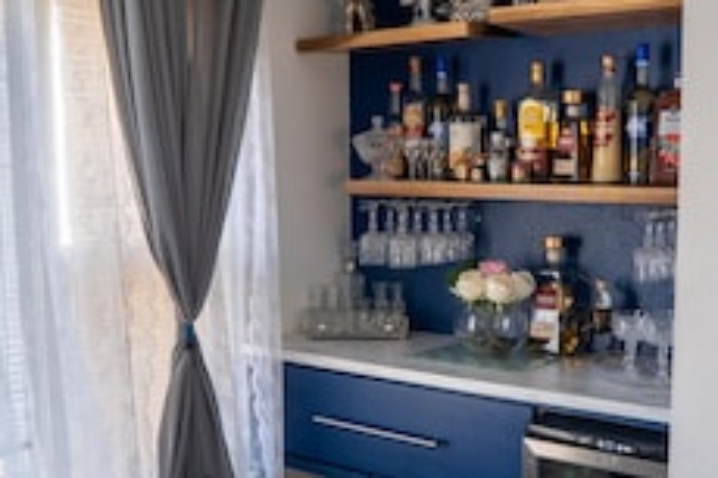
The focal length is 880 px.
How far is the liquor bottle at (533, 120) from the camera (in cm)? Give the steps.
Edges: (538, 59), (534, 181)
True span ≈ 32.7 cm
Span in the image = √((538 − 534)² + (181 − 59)²) = 122 px
Distance = focal length × true span / span in the image = 880 × 32.7 / 122 = 235.9 cm
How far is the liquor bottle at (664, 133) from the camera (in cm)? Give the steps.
Edges: (673, 78), (667, 186)
True span ≈ 26.5 cm
Span in the image = √((673 − 667)² + (186 − 78)²) = 108 px
Distance = focal length × true span / span in the image = 880 × 26.5 / 108 = 215.9 cm
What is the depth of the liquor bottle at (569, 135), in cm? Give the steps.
Edges: (576, 88), (570, 183)
True span ≈ 25.0 cm
Span in the image = √((576 − 570)² + (183 − 88)²) = 95 px
Distance = focal length × true span / span in the image = 880 × 25.0 / 95 = 231.6 cm
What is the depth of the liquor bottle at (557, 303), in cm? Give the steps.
Edges: (565, 234), (558, 356)
True span ≈ 33.8 cm
Span in the image = √((565 − 558)² + (356 − 234)²) = 122 px
Distance = focal length × true span / span in the image = 880 × 33.8 / 122 = 243.8 cm
